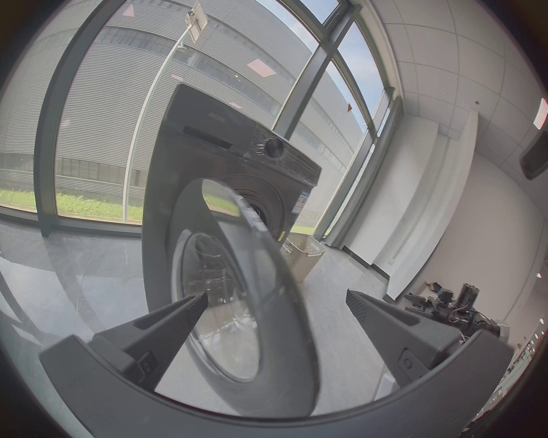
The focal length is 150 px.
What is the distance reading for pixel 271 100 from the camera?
905mm

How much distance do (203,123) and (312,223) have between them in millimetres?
2100

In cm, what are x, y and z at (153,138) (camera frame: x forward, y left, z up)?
(63.4, 68.9, 45.5)

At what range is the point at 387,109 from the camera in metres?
1.66

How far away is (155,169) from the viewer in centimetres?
26.2

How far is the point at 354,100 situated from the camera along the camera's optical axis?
4.472 feet

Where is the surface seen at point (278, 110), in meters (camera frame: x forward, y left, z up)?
(0.980, -0.037, 0.830)

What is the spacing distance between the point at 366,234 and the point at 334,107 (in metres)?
1.99

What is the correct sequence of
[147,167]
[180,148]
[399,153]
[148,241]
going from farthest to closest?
[399,153] → [147,167] → [148,241] → [180,148]

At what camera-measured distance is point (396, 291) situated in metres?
1.54

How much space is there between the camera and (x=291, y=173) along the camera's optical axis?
497 millimetres

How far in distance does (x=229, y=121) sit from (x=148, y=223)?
0.32 m

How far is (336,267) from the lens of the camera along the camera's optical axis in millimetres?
1795

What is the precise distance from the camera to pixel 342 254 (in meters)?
2.33

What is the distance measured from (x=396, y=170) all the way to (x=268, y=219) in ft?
8.22

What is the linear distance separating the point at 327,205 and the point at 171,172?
87.21 inches

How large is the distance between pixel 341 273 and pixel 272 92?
198.0cm

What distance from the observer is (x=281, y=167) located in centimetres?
45.8

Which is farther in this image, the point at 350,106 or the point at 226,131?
the point at 350,106

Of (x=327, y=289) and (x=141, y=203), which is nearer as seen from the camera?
(x=141, y=203)

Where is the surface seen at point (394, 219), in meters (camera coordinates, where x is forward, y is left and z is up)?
(1.950, -1.914, -0.012)

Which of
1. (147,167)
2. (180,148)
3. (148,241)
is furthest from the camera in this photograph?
(147,167)

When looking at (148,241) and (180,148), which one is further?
(148,241)
